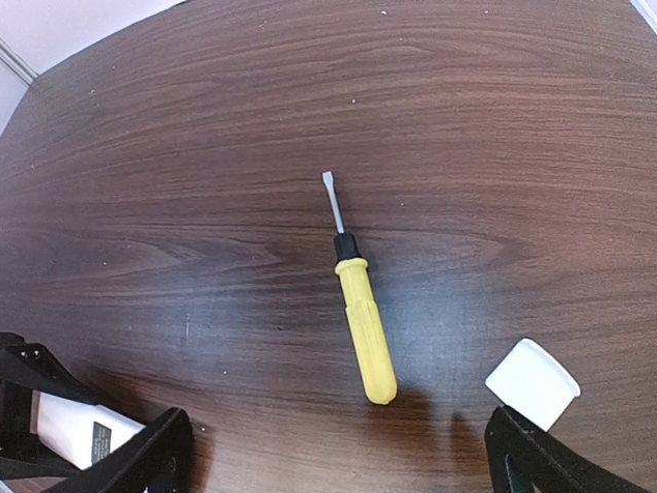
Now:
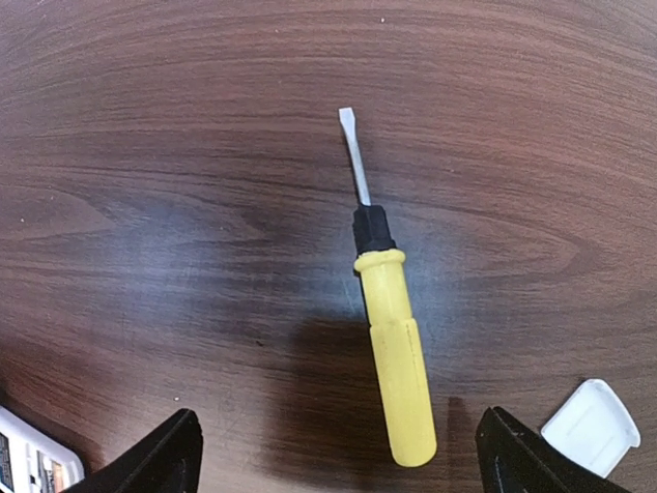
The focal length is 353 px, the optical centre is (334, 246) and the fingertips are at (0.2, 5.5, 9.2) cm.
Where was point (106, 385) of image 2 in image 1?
[174, 370]
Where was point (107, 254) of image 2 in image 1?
[175, 281]
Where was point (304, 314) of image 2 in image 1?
[308, 307]
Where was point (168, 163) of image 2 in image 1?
[214, 218]
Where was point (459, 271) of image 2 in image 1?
[408, 270]
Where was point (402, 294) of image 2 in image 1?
[364, 285]
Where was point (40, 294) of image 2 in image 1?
[123, 314]
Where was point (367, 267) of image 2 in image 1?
[341, 270]
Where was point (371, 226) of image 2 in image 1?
[343, 245]
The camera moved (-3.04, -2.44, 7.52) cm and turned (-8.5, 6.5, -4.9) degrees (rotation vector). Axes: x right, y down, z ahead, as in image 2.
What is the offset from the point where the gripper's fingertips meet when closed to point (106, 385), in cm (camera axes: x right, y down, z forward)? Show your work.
In image 1: (174, 370)
Lens distortion: too large to triangulate
Depth by eye ≈ 13.6 cm
Right of the camera ≈ -11.0 cm
Down from the camera ≈ 6.7 cm
Offset = (right, down, depth) − fingertips = (-11.0, 6.7, 13.6) − (0.2, 5.5, 9.2) = (-11.2, 1.2, 4.4) cm
Would the fingertips close on that exact spot? no
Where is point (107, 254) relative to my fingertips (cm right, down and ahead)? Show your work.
In image 1: (175, 281)
Lens distortion: significant, but it mostly cancels in the depth
With the camera's turn undone = (175, 281) rotated by (8.5, -6.5, 4.9) degrees = (124, 213)
Shift in y = 213 − 254 = -41 px
Pixels from centre = 213 − 246 = -33 px
Depth = (focal length × move down − pixels from centre × move ahead) ÷ shift = (353 × (-2.44) − (-33) × 7.52) ÷ (-41) = (-861.32 − (-248.16)) ÷ (-41) = -613.16 ÷ (-41) = 15.0 cm
Right of the camera ≈ -11.3 cm
Down from the camera ≈ 0.4 cm
Offset = (right, down, depth) − fingertips = (-11.3, 0.4, 15.0) − (0.2, 5.5, 9.2) = (-11.5, -5.1, 5.8) cm
Would the fingertips close on that exact spot? no
